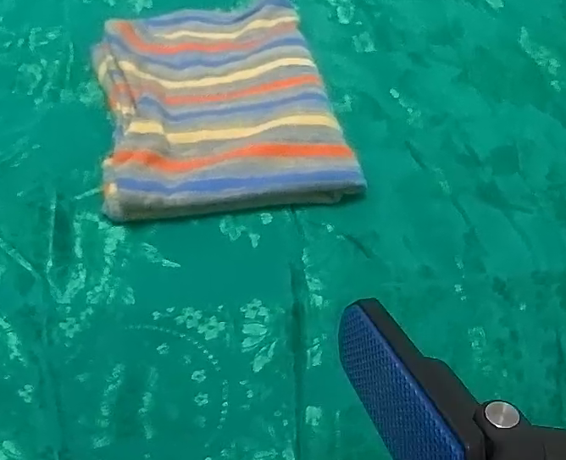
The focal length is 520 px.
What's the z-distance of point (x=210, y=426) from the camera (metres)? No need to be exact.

0.29 m

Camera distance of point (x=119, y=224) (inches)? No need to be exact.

13 in

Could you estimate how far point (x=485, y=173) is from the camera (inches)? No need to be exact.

17 in

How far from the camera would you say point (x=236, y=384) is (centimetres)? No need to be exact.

30 cm

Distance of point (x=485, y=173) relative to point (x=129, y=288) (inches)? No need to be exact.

12 in

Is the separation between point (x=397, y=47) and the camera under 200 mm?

No

